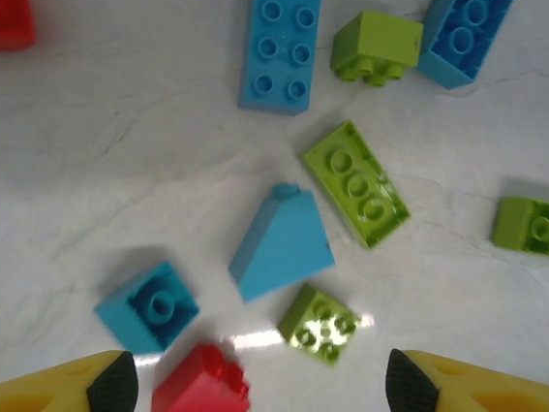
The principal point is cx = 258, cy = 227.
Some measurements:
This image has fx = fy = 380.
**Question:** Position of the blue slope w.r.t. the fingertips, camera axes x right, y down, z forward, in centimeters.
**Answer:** [1.0, -2.8, 8.2]

